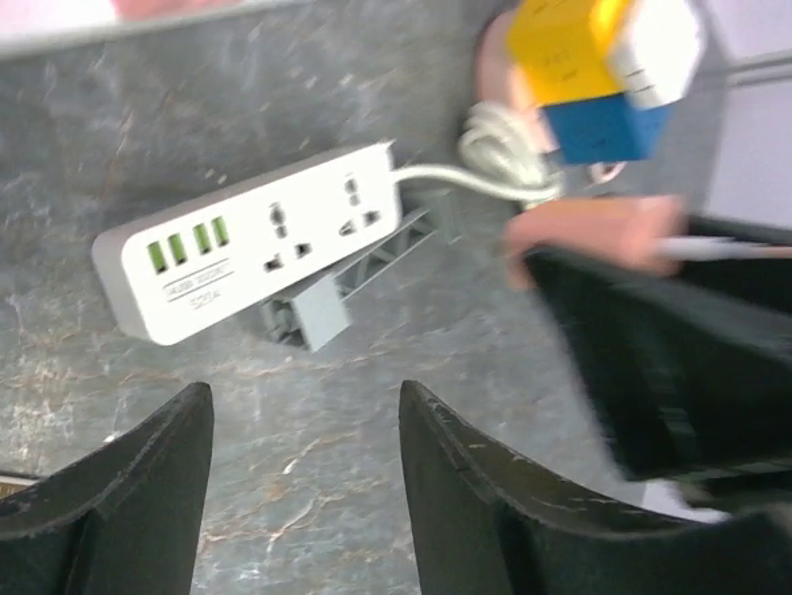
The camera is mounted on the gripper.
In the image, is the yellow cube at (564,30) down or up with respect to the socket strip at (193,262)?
up
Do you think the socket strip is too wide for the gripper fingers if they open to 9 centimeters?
no
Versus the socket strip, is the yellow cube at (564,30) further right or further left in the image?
right
